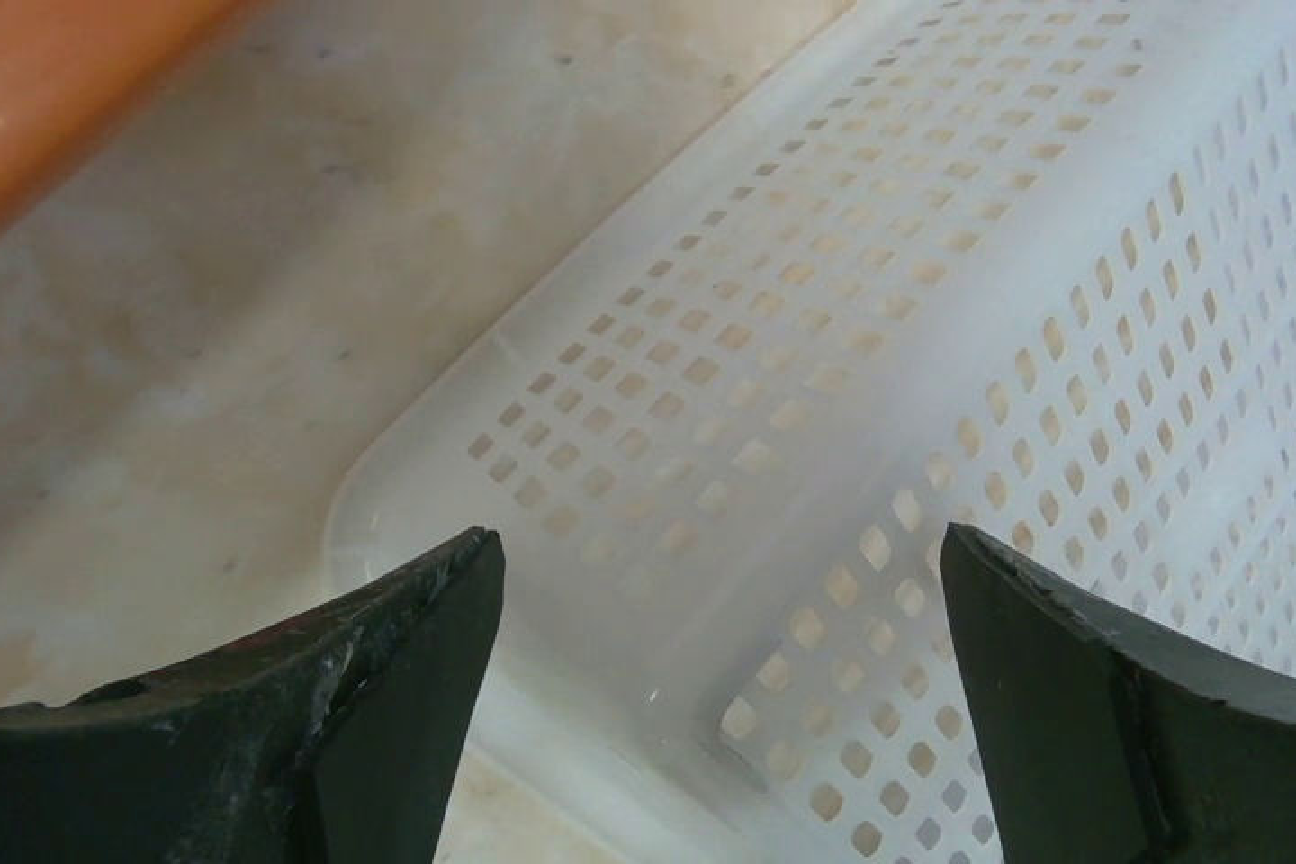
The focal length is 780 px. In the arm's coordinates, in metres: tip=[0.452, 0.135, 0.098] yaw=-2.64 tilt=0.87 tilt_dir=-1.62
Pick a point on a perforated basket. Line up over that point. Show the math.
Perforated basket: at (1030, 288)
Spot straight below the gripper: (721, 544)
Gap right in the image ≈ 0.057 m
Gap up in the image ≈ 0.048 m
Image right, in the arm's axes = (cos(yaw), sin(yaw)) = (cos(-2.64), sin(-2.64)) = (-0.877, -0.481)
Image up, in the arm's axes = (-sin(yaw), cos(yaw)) = (0.481, -0.877)
Move = gap right × image right + gap up × image up = 0.057 × (-0.877, -0.481) + 0.048 × (0.481, -0.877) = (-0.027, -0.070) m
Goal = tip + move = (0.452, 0.135) + (-0.027, -0.070) = (0.425, 0.065) m
Length of the move = √((-0.027)² + (-0.070)²) = 0.075 m
Lined up to begin with (within 0.02 m)? 0.075 ≥ 0.02, so no
